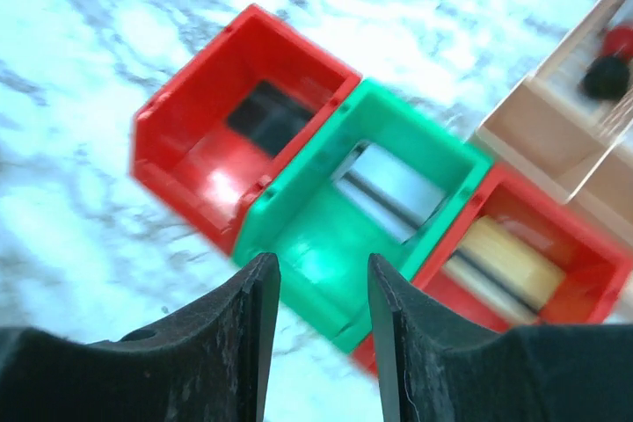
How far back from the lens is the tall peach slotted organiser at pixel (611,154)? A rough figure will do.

0.28 meters

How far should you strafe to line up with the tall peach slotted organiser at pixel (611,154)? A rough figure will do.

right: 0.21 meters

